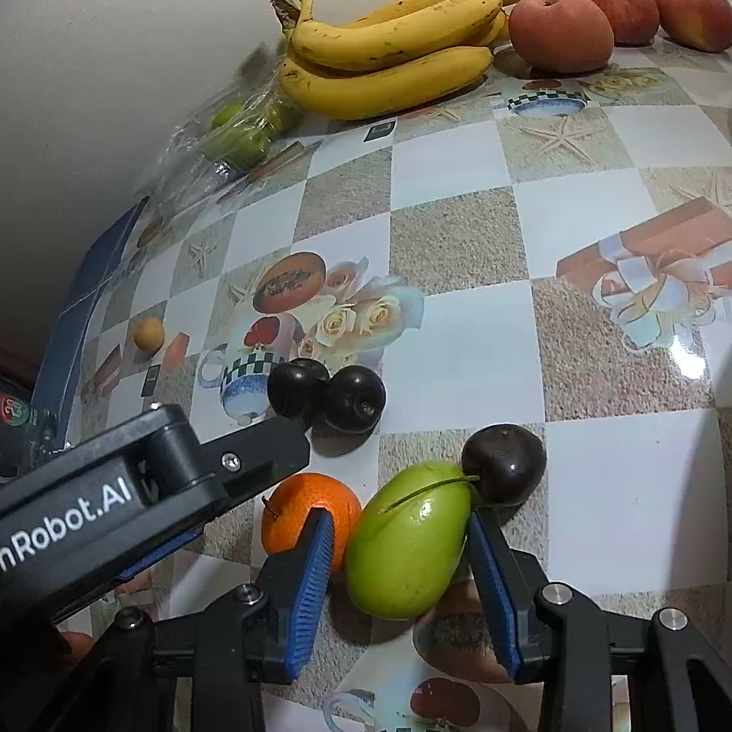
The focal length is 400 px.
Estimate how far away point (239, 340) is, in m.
0.22
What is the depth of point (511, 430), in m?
0.13
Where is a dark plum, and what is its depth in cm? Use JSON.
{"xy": [503, 463], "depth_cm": 12.2}
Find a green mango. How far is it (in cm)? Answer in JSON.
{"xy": [409, 543], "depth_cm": 11.4}
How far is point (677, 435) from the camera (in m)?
0.12
